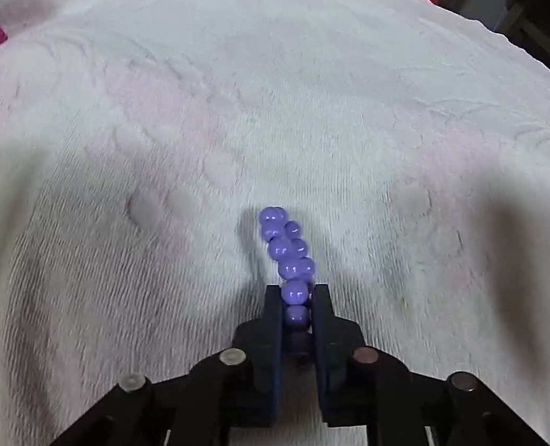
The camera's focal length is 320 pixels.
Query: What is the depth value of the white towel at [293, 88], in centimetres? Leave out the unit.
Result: 18.4
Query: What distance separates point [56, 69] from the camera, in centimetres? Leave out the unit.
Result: 16.7
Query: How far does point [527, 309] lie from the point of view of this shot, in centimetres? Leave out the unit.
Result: 13.0
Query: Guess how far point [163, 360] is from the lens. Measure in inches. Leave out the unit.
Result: 4.0
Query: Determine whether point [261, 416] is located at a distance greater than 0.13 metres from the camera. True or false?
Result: false
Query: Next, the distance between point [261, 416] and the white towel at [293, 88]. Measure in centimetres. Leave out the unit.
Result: 17.3
